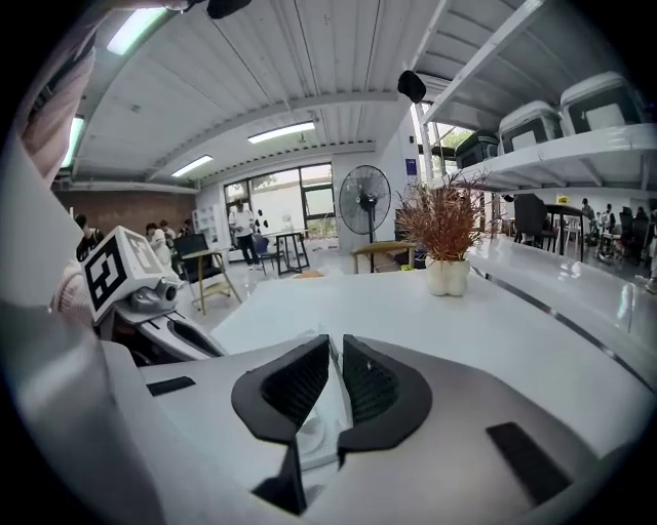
For the spot at [353, 167] versus the spot at [377, 134], the deeper object is the spot at [353, 167].
The straight-line distance between the spot at [308, 167] and the spot at [232, 268] is 11.2 feet.
From where the picture was taken, the spot at [323, 171] is about 12.8 feet away.
The camera sees the spot at [308, 167] at a depth of 12.7 feet.
From the spot at [283, 205] to the spot at [353, 167] it is 7.2 feet.
In camera coordinates, the spot at [232, 268] has a depth of 12.0 feet.
